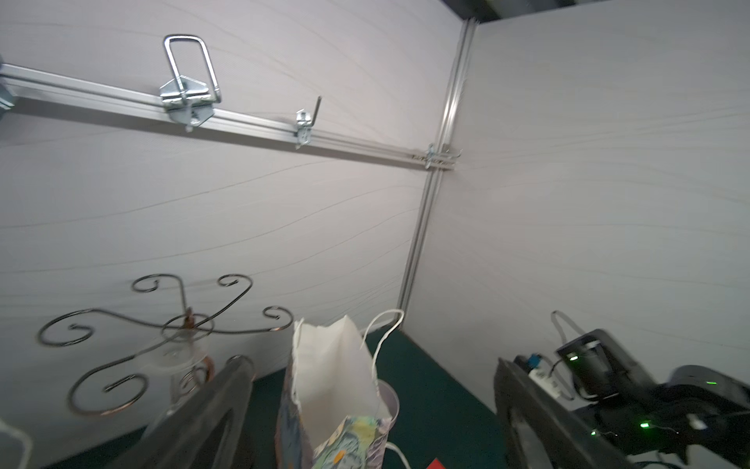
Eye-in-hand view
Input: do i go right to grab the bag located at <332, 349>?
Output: nope
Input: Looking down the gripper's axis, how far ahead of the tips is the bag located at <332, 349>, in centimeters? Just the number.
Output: 27.8
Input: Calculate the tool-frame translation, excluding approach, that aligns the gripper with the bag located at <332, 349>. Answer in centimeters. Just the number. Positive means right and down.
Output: (-7.2, 32.4)
